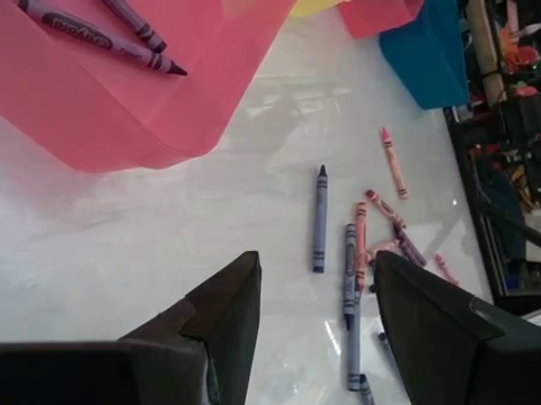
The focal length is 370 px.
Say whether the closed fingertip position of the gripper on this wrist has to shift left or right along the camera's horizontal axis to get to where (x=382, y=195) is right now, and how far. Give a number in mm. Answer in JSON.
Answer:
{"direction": "right", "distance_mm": 120}

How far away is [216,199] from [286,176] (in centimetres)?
7.8

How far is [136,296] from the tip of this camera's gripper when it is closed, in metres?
0.103

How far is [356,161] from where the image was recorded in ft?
1.277

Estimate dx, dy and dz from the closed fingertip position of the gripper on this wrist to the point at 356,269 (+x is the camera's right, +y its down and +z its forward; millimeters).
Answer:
(64, 40, 217)

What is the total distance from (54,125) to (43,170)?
0.028 m

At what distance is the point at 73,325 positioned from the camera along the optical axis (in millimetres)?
150

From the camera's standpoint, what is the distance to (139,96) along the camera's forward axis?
0.628ft

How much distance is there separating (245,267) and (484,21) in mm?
2773

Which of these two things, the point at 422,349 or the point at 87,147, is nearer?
the point at 422,349

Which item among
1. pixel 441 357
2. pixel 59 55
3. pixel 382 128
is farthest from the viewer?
pixel 382 128

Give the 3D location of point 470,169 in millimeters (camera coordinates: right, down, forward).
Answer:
(434, -72, 773)

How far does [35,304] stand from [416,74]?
56.5 centimetres

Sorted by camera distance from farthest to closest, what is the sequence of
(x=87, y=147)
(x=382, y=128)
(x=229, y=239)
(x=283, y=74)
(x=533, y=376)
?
(x=382, y=128)
(x=283, y=74)
(x=229, y=239)
(x=87, y=147)
(x=533, y=376)

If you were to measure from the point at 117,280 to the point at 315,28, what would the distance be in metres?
0.313

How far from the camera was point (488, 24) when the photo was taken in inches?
87.68

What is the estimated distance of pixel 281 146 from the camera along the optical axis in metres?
0.285

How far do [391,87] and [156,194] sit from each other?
1.464ft

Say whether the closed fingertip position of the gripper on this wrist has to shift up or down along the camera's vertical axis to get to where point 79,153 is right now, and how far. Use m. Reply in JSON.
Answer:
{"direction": "up", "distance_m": 0.039}

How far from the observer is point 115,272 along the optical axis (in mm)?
167

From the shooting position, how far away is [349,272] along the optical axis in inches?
12.53

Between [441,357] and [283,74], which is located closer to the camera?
[441,357]

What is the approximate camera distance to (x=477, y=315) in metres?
0.064

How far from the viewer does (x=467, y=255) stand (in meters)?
0.690

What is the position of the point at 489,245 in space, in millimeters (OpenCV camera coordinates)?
(478, 95, 772)

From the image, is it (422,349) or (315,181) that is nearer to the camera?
(422,349)

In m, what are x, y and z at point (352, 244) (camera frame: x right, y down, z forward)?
(0.075, 0.039, 0.330)
